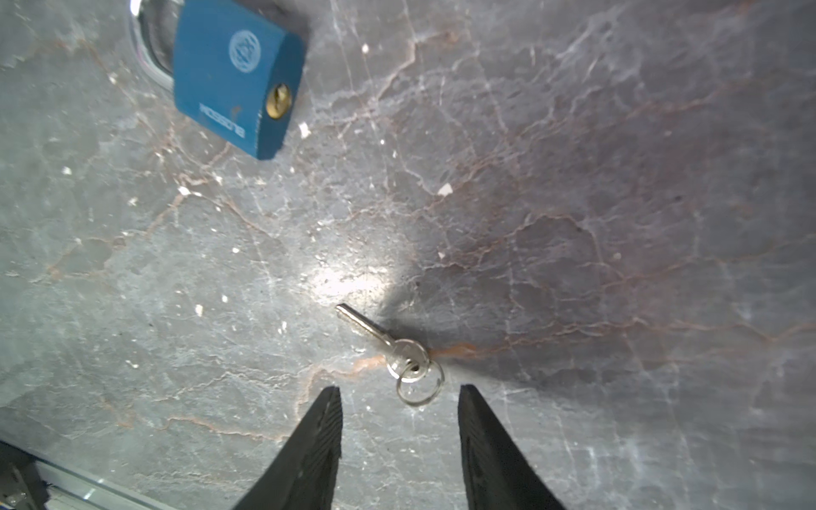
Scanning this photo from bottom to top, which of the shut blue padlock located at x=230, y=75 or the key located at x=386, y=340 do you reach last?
the shut blue padlock
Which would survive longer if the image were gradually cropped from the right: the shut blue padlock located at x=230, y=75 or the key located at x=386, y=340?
the shut blue padlock
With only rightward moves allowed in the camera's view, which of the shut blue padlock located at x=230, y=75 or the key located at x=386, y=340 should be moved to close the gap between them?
the shut blue padlock
